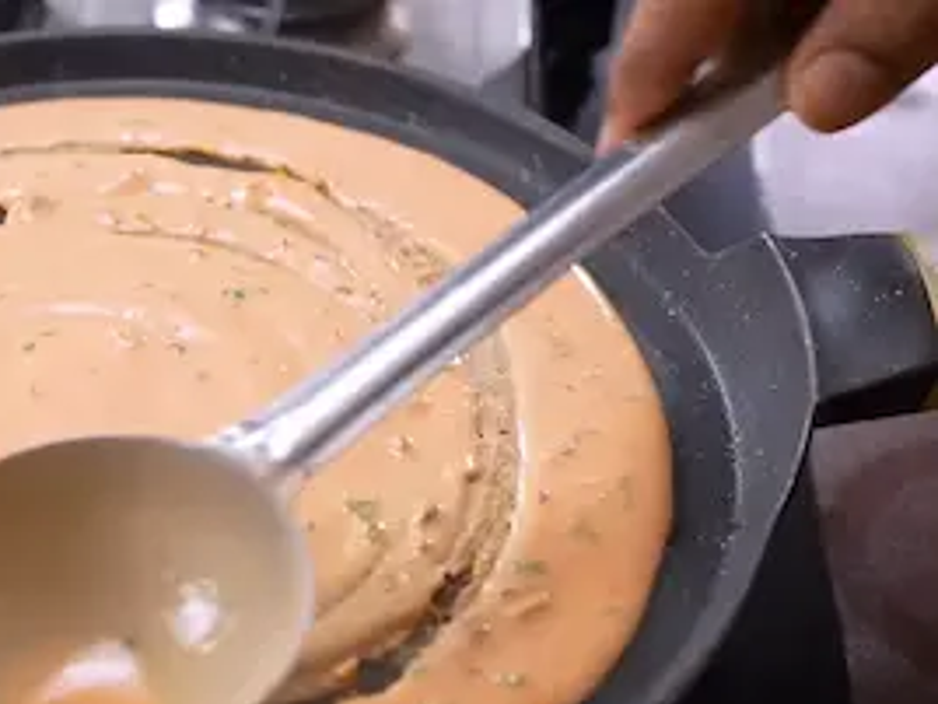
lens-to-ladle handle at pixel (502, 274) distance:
56.4 centimeters
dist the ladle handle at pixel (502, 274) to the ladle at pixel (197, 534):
7.9 centimeters
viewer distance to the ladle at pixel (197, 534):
56.2 centimeters
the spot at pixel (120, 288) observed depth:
64.9 centimeters
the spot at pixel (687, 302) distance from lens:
64.5 centimeters
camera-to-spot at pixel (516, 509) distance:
60.0 centimeters
